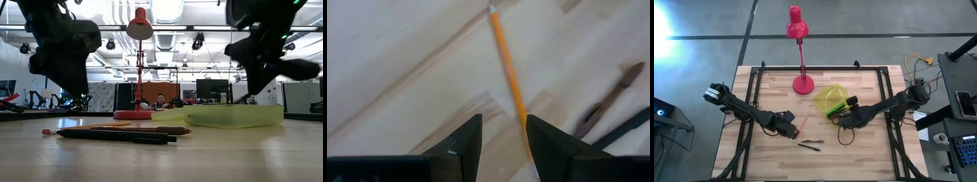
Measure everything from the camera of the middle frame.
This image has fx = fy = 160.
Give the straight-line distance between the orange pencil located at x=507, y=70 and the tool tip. 0.073m
